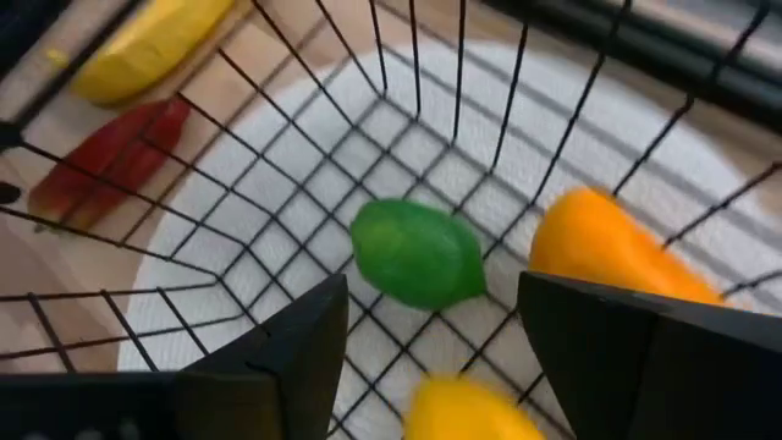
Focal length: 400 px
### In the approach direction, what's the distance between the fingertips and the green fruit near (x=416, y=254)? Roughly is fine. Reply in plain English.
Ignoring sideways offset, the green fruit near (x=416, y=254) is ahead of the fingertips along the gripper's pointing direction by 7 cm.

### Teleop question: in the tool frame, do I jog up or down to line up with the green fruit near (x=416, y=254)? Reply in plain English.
In the tool frame, the vertical direction toward the green fruit near (x=416, y=254) is down.

